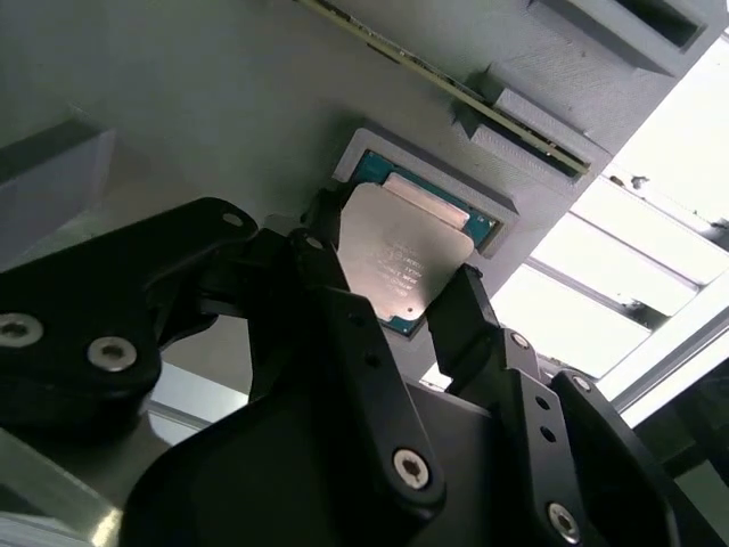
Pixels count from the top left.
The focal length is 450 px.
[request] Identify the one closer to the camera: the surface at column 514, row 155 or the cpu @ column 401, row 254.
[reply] surface at column 514, row 155
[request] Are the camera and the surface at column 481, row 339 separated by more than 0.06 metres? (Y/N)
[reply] Y
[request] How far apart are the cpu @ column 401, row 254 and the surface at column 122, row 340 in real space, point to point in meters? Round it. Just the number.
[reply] 0.09
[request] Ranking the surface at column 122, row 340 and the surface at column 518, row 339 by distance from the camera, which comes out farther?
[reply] surface at column 518, row 339
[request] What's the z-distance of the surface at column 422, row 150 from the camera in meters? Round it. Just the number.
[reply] 0.14
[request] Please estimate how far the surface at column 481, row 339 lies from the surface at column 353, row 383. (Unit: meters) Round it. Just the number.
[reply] 0.07
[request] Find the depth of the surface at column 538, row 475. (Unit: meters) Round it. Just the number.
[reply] 0.07
